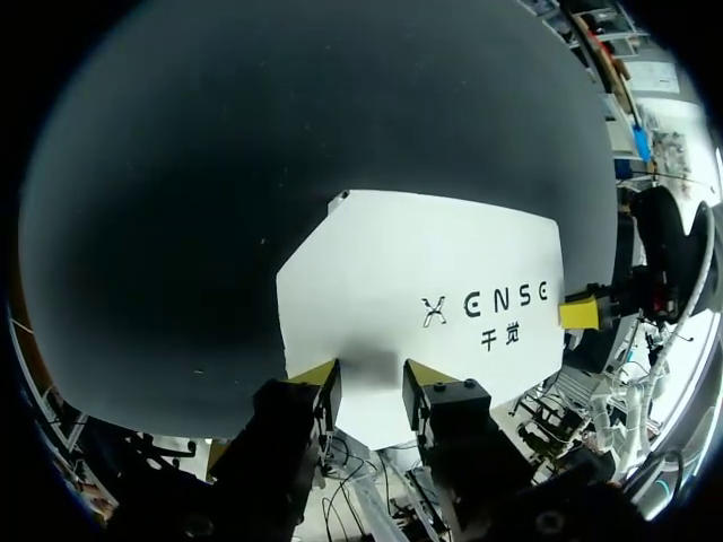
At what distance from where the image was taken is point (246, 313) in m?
0.144

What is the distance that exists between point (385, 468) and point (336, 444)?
0.284 metres

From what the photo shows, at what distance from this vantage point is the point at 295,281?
111 millimetres

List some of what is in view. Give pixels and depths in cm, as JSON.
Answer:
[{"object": "panel", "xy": [418, 295], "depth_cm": 12.2}]

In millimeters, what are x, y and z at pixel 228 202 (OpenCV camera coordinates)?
(-90, -48, 125)

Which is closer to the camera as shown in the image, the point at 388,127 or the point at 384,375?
the point at 384,375

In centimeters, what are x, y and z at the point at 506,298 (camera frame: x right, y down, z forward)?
(10.0, 1.5, 15.7)

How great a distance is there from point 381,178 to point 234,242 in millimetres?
106

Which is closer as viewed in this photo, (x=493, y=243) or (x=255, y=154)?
(x=255, y=154)

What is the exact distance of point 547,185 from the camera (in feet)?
0.693

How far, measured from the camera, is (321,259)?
0.112 m

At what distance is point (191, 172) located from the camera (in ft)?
0.362

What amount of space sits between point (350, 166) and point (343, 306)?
0.305 ft

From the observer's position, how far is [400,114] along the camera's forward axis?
14.5 centimetres

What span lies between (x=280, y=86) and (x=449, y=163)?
0.140m

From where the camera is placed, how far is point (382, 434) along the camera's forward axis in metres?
0.121

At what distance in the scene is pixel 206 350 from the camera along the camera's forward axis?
0.138 meters
